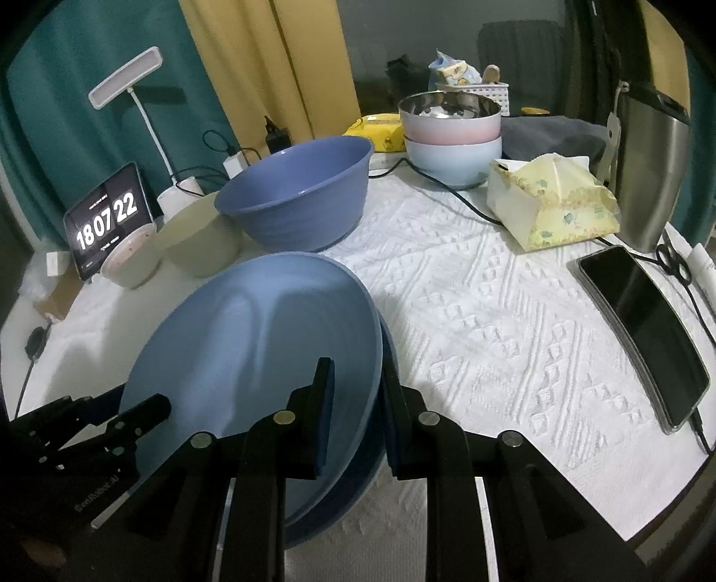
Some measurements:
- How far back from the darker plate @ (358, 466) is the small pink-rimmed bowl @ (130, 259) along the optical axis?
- About 7.7 in.
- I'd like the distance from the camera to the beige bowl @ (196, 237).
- About 9.6 in.
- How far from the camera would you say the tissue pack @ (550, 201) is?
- About 6.6 in.
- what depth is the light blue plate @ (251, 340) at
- About 7.0 in.
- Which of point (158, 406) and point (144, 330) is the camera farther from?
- Point (144, 330).
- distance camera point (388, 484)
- About 4.7 in.
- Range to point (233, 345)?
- About 7.0 in.
